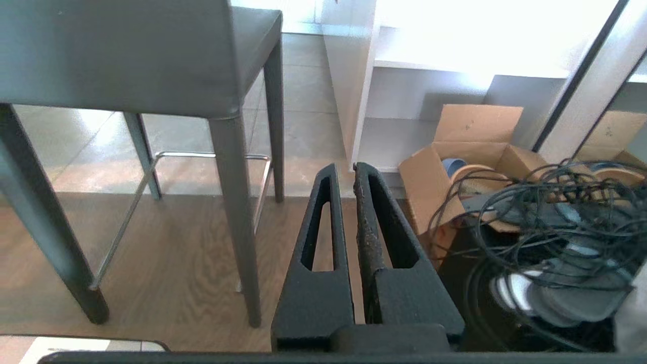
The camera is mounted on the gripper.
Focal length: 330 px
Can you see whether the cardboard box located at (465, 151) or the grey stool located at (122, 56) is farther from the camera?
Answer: The cardboard box
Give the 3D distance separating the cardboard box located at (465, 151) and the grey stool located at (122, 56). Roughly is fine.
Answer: 92 centimetres
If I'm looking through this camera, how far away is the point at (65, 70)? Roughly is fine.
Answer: 37 centimetres
